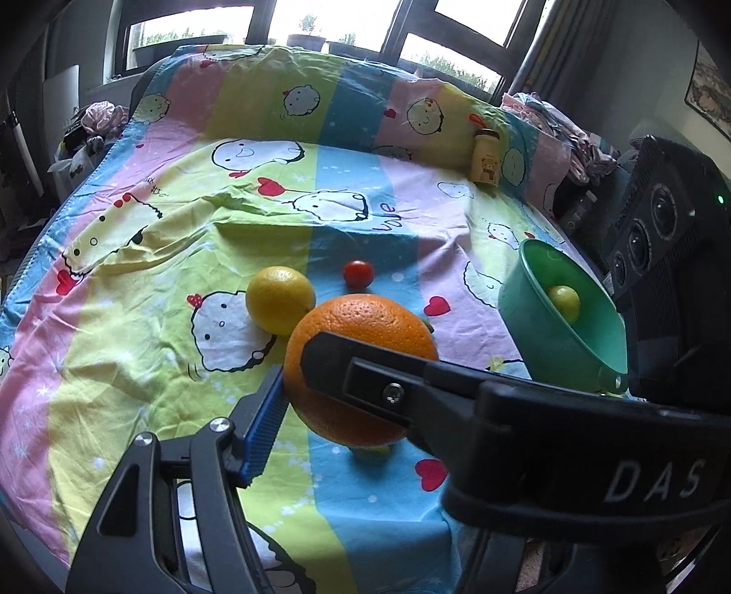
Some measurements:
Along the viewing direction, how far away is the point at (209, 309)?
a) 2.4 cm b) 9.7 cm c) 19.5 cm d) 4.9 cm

c

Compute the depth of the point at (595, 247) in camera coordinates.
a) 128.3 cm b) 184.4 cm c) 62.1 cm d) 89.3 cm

c

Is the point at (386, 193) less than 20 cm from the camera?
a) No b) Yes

a

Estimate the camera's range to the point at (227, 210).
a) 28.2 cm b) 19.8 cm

a

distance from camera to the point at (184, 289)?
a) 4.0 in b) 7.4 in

b

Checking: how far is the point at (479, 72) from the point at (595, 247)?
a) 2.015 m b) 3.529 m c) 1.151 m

c

